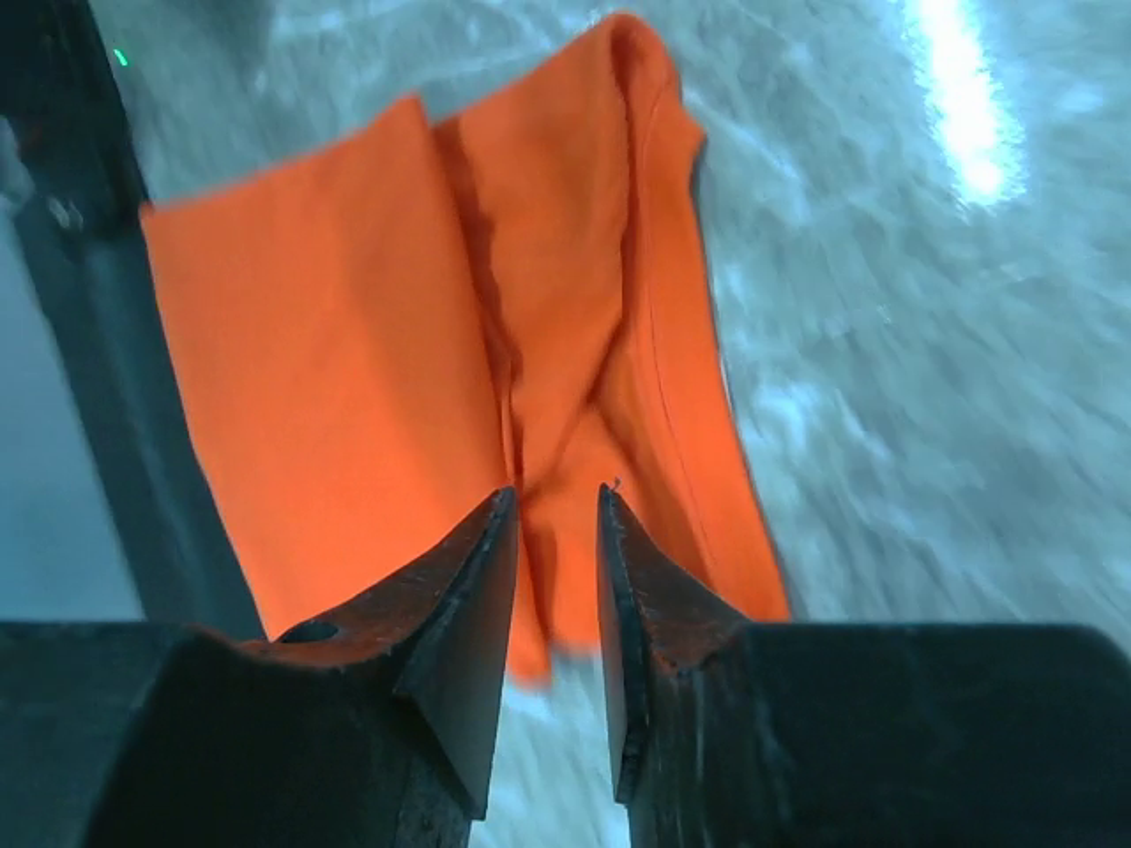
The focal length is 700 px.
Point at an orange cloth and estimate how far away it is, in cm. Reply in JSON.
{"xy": [421, 317], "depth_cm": 25.1}
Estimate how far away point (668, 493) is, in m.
0.244
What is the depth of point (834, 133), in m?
0.207
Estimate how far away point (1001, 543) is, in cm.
20.3
